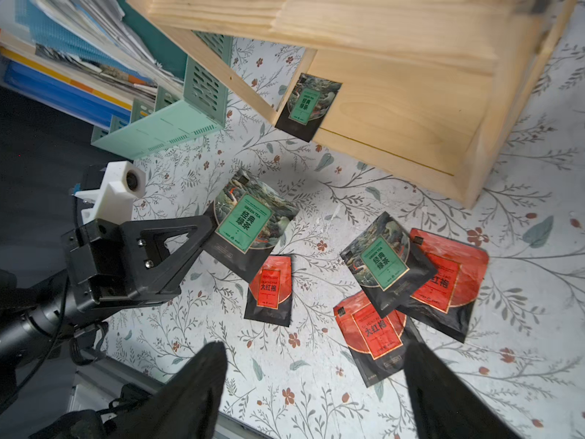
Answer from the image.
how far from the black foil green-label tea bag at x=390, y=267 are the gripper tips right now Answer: 0.207 metres.
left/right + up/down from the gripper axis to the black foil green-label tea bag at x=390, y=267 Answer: Right 0.082 metres, then down 0.090 metres.
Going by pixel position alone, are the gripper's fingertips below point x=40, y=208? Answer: Yes.
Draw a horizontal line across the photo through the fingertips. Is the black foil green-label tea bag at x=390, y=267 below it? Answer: No.
